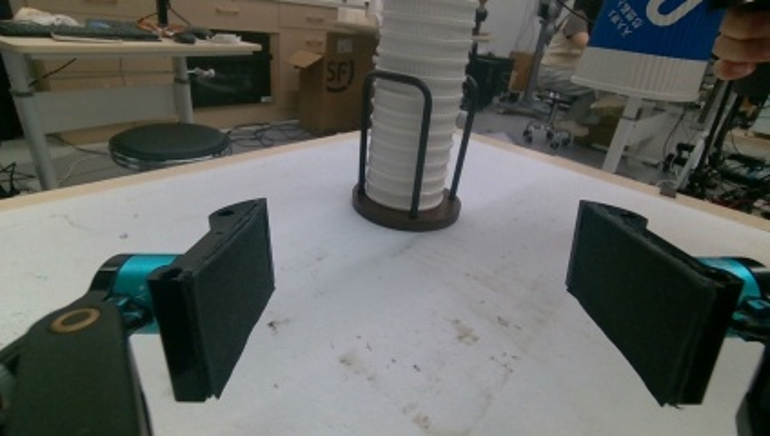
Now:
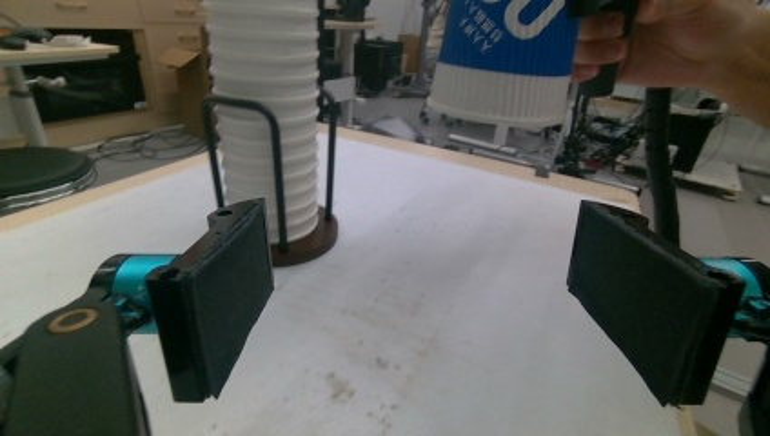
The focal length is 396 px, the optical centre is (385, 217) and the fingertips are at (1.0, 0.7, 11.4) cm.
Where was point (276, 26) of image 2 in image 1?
[444, 12]
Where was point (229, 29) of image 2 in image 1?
[402, 15]
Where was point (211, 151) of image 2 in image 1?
[363, 122]
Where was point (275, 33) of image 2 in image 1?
[441, 19]
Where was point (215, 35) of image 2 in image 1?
[388, 20]
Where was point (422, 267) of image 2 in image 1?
[540, 253]
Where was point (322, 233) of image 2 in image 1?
[445, 209]
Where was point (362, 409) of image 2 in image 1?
[485, 352]
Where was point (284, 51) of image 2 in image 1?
[446, 35]
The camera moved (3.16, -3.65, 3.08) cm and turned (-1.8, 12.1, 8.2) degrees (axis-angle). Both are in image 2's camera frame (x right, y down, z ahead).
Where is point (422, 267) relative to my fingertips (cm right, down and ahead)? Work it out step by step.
Same point in image 1: (540, 253)
Lens distortion: small
Without the rotation = (540, 253) rotated by (1.8, -12.1, -8.2) degrees = (452, 223)
Parallax in y = 223 − 267 = -44 px
Pixels from centre = 223 − 217 = 6 px
Depth = (focal length × move down − pixels from centre × move ahead) ÷ parallax = (396 × (-3.65) − 6 × 3.08) ÷ (-44) = (-1445.4 − 18.48) ÷ (-44) = -1463.88 ÷ (-44) = 33.3 cm
Right of the camera = (x − centre x) × depth ÷ focal length = (422 − 385) × 33.3 ÷ 396 = 3.1 cm
Down from the camera = (y − centre y) × depth ÷ focal length = (267 − 217) × 33.3 ÷ 396 = 4.2 cm
From the fingertips = (right, down, depth) − fingertips = (3.1, 4.2, 33.3) − (1.0, 0.7, 11.4) = (2.1, 3.5, 21.9) cm
Would closing now pinch that exact spot? no
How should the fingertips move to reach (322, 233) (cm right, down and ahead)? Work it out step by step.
Same point in image 1: (445, 209)
Lens distortion: small
Without the rotation = (445, 209) rotated by (1.8, -12.1, -8.2) degrees = (359, 194)
Parallax in y = 194 − 233 = -39 px
Pixels from centre = 194 − 217 = -23 px
Depth = (focal length × move down − pixels from centre × move ahead) ÷ parallax = (396 × (-3.65) − (-23) × 3.08) ÷ (-39) = (-1445.4 − (-70.84)) ÷ (-39) = -1374.56 ÷ (-39) = 35.2 cm
Right of the camera = (x − centre x) × depth ÷ focal length = (322 − 385) × 35.2 ÷ 396 = -5.6 cm
Down from the camera = (y − centre y) × depth ÷ focal length = (233 − 217) × 35.2 ÷ 396 = 1.4 cm
From the fingertips = (right, down, depth) − fingertips = (-5.6, 1.4, 35.2) − (1.0, 0.7, 11.4) = (-6.6, 0.7, 23.8) cm
Would closing now pinch that exact spot? no
